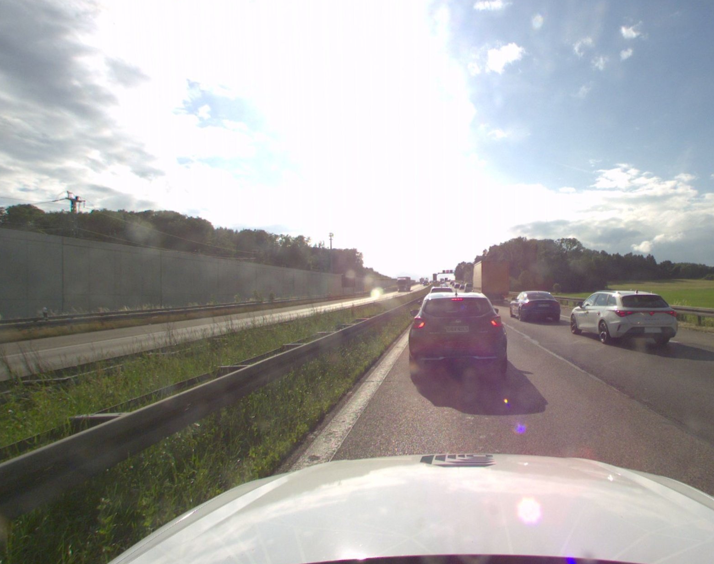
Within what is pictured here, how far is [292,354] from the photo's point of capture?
6414 millimetres

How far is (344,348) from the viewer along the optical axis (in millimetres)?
9444

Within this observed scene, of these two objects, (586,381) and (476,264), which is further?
(476,264)

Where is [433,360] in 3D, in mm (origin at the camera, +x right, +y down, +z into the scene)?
(1354, 1331, 7490)

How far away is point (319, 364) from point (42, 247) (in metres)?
31.5

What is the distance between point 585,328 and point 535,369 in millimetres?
5912

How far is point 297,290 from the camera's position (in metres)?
79.0

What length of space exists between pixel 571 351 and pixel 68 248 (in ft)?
113

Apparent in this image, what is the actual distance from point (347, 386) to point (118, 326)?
25.4 m

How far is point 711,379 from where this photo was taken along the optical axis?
19.9ft

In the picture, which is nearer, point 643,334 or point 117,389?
point 117,389

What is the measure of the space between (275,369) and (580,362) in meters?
5.88

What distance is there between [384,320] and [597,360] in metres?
8.42

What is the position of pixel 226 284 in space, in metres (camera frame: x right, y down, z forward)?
(-14.11, 0.35, 55.21)

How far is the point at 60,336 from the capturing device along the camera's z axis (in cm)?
2471

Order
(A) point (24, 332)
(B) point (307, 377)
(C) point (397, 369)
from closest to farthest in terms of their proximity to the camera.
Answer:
(B) point (307, 377) < (C) point (397, 369) < (A) point (24, 332)

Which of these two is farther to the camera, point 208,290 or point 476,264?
point 208,290

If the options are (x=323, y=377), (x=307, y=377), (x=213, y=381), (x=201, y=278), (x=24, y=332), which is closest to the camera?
(x=213, y=381)

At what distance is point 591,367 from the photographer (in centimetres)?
746

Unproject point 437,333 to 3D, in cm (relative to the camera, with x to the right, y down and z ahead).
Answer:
(140, 87, 745)

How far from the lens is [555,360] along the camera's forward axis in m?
8.48

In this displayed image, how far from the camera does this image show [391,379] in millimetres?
7697

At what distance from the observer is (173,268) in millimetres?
45559
